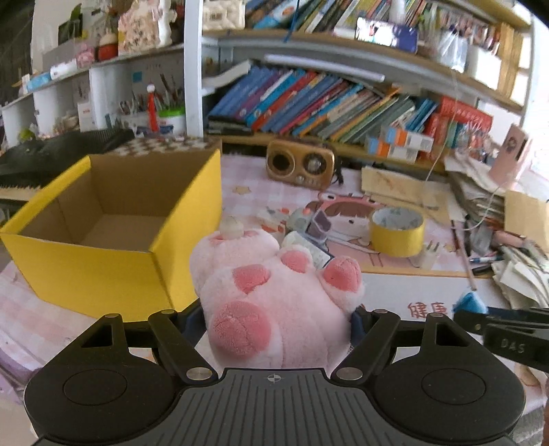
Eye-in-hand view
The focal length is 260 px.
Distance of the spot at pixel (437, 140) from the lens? 59.8 cm from the camera.
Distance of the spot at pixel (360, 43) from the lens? It's 44.0 cm away.
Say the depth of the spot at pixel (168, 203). I'd say 37.7 cm.
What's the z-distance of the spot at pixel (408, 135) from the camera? It's about 55.8 cm away.
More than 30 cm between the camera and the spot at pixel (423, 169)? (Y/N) Y
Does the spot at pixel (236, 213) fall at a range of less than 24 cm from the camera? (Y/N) N
